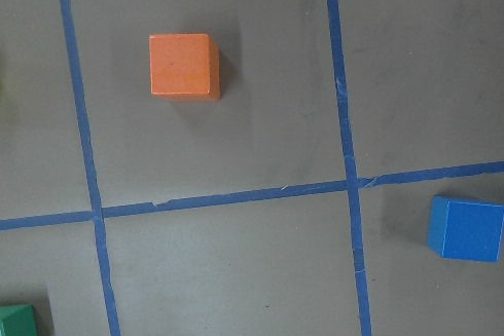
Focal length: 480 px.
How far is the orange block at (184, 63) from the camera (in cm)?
37.8
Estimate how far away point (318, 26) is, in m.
0.431
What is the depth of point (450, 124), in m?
0.439
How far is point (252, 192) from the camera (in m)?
0.453
